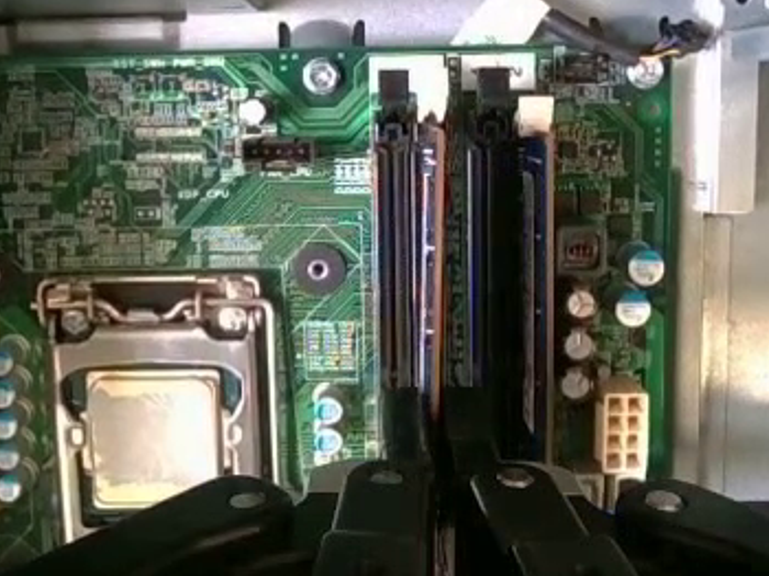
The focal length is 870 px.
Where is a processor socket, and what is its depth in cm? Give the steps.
Location: (161, 357)
Edge pixels: (57, 410), (271, 384)
Span in pixels = sqrt((271 - 57)^2 + (410 - 384)^2) = 216 px
Physical span: about 4.9 cm
Depth = focal length * physical span / span in pixels = 870 * 4.9 / 216 = 19.7 cm
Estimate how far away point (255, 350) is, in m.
0.197
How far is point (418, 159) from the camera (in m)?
0.173
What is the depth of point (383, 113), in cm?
17.9
